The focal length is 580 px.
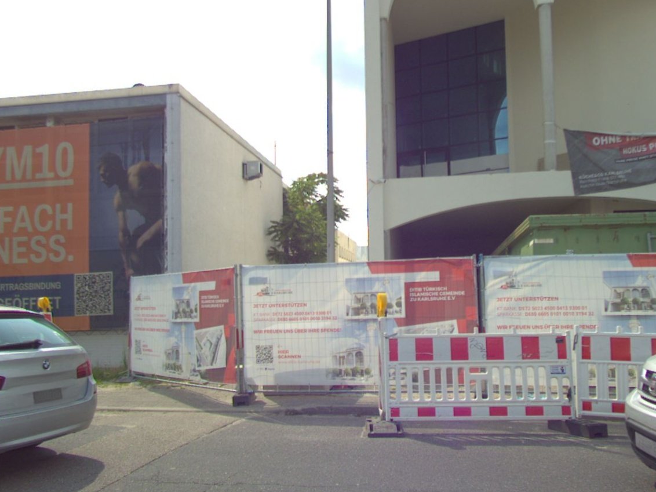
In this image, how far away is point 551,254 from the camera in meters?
7.81

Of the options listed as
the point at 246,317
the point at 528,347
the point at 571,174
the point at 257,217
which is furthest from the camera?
the point at 257,217

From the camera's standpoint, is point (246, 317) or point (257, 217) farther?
point (257, 217)

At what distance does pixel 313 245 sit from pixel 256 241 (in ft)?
7.64

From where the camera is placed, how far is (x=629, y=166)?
48.2ft

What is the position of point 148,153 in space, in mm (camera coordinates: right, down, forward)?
(-5193, -2588, 16814)

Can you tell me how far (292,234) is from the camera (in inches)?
958

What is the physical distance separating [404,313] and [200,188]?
1101 centimetres

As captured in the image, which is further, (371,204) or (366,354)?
(371,204)

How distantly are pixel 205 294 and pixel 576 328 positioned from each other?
17.8ft

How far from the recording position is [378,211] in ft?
49.9

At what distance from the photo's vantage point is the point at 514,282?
25.7ft

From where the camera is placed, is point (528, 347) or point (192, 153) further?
point (192, 153)

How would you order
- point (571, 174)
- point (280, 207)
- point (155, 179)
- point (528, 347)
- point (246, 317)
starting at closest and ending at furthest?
point (528, 347) → point (246, 317) → point (571, 174) → point (155, 179) → point (280, 207)

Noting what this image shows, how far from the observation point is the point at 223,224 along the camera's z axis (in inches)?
774

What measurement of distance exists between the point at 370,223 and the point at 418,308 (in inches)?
287

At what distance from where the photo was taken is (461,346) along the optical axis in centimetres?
649

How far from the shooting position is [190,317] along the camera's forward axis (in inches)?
371

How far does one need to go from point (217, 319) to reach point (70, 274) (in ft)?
32.5

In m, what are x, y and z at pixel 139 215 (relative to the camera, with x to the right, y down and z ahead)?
(-5.41, -0.86, 16.71)

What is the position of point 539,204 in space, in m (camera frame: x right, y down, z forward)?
(6.41, -1.20, 17.46)

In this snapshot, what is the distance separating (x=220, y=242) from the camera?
19220 mm

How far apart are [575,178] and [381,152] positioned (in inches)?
196
